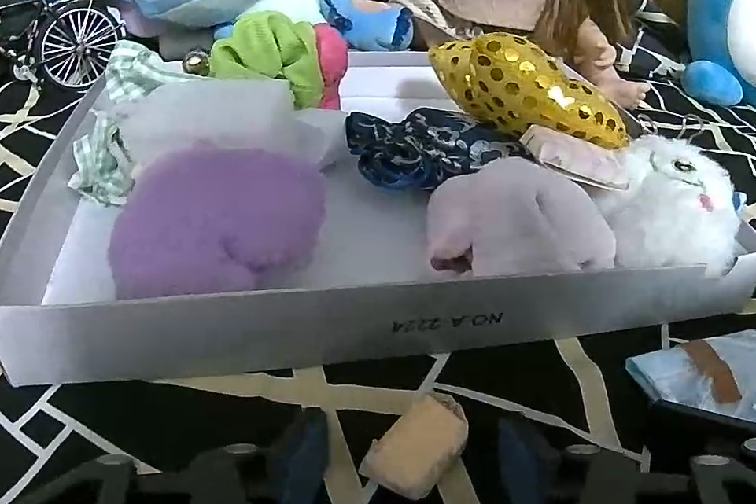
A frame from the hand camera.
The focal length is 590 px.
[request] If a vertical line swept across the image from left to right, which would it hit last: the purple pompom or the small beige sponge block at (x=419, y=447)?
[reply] the small beige sponge block
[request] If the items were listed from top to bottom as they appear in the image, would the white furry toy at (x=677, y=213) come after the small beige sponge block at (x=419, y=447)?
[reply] no
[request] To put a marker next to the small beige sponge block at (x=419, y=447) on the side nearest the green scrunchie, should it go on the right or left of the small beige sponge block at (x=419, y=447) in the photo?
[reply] left
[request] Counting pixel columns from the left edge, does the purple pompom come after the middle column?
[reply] no
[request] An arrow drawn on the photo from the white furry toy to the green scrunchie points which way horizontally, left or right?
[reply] left
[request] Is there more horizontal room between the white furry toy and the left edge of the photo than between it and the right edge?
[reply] yes
